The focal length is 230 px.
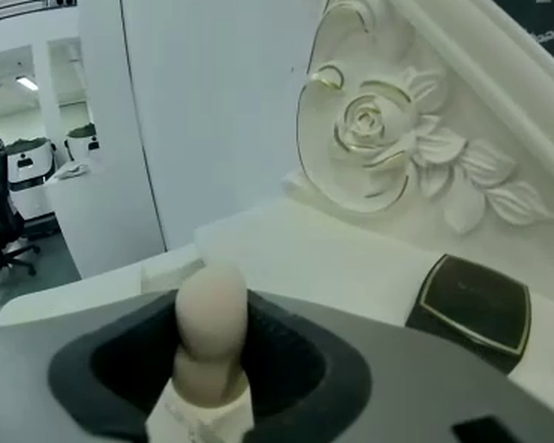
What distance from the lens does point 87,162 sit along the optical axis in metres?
0.994

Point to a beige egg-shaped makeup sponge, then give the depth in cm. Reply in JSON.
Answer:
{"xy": [210, 331], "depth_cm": 8.6}

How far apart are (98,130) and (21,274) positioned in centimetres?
153.3

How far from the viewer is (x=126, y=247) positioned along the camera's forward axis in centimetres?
122.1

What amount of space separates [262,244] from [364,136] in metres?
0.122

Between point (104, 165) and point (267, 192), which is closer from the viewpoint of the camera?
point (267, 192)

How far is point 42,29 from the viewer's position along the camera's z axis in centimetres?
113.1

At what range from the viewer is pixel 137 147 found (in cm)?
106.1

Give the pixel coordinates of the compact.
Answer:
[469, 309]

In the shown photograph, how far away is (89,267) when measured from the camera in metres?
1.107

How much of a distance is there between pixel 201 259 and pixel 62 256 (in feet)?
6.931

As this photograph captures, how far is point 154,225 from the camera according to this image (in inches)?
51.05

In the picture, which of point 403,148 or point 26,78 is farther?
point 26,78

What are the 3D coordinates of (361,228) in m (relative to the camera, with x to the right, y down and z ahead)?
(0.079, 0.007, 0.217)

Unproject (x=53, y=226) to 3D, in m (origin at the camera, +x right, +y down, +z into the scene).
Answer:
(-2.252, 0.154, 1.609)

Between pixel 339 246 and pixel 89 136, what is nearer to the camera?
pixel 339 246

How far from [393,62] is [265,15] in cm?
18.6

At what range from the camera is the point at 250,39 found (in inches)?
9.87

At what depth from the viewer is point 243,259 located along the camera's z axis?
0.189m
